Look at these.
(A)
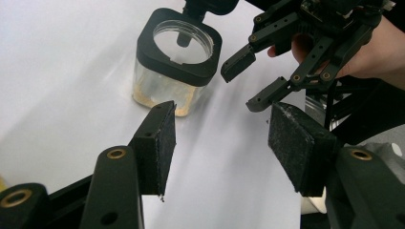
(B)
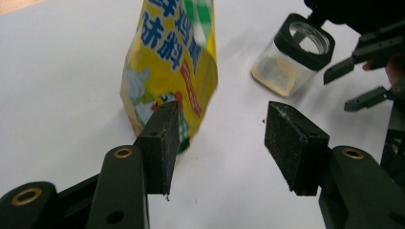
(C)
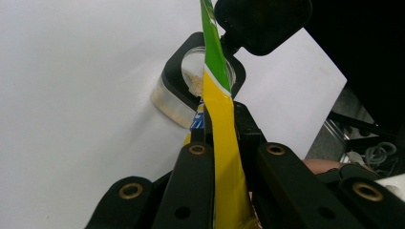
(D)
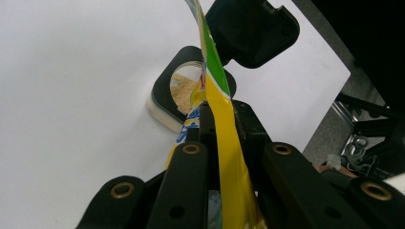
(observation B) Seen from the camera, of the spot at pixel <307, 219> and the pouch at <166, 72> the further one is the spot at pixel <307, 219>.
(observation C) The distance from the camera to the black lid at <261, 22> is 7.6 inches.
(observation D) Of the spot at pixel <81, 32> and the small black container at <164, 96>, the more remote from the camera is the spot at pixel <81, 32>.
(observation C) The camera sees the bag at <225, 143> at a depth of 3.2 inches.
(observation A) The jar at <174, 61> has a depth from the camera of 7.0 inches.
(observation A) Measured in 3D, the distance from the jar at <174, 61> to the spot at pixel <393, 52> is 8.0 inches.
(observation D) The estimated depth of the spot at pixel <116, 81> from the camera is 10.3 inches.
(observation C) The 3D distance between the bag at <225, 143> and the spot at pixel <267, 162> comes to 0.8 inches.
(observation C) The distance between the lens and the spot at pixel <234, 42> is 8.7 inches.
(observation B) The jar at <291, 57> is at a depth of 10.1 inches.
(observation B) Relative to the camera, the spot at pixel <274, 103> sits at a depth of 4.0 inches.
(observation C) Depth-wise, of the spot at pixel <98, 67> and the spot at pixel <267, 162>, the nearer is the spot at pixel <267, 162>.
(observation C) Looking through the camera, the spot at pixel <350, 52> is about 46.7 inches away.
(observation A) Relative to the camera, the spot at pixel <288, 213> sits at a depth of 9.5 inches.
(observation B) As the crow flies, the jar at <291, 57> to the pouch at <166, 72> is 6.9 inches.
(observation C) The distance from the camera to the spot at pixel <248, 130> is 3.4 inches.
